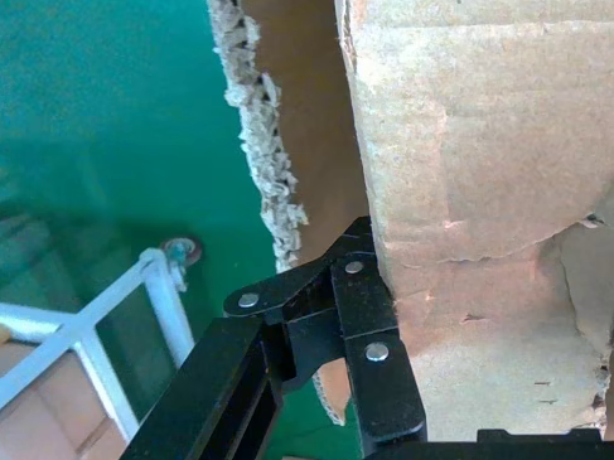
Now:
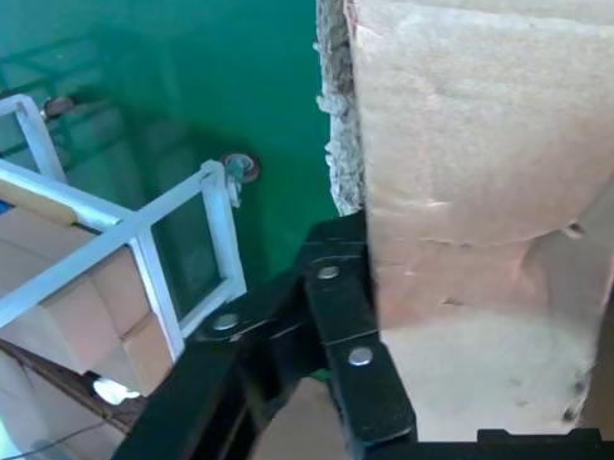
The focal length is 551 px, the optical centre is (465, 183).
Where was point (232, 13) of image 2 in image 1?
[148, 101]
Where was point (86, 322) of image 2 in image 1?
[36, 440]
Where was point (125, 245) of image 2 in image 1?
[69, 350]
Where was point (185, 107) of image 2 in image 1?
[114, 204]
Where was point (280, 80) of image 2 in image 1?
[207, 157]
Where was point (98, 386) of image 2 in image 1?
out of view
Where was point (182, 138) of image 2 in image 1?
[114, 235]
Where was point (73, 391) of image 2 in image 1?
out of view
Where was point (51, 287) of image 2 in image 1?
out of view
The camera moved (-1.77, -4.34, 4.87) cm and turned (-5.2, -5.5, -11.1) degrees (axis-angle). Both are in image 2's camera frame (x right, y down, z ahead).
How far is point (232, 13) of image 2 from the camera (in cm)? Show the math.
Match in image 1: (148, 101)
Lens distortion: small
With the camera's turn undone = (148, 101) rotated by (5.2, 5.5, 11.1) degrees = (234, 1)
Disparity in y = 1 - 13 = -12 px
Pixels from centre = 1 - 183 = -182 px
Depth = (focal length * move down - pixels from centre * move ahead) / disparity = (551 * (-4.34) - (-182) * 4.87) / (-12) = (-2391.34 - (-886.34)) / (-12) = -1505 / (-12) = 125.4 cm
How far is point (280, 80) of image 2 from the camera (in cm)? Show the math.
Match in image 1: (207, 157)
Lens distortion: small
With the camera's turn undone = (207, 157) rotated by (5.2, 5.5, 11.1) degrees = (280, 66)
Disparity in y = 66 - 80 = -14 px
Pixels from centre = 66 - 183 = -117 px
Depth = (focal length * move down - pixels from centre * move ahead) / disparity = (551 * (-4.34) - (-117) * 4.87) / (-14) = (-2391.34 - (-569.79)) / (-14) = -1821.55 / (-14) = 130.1 cm
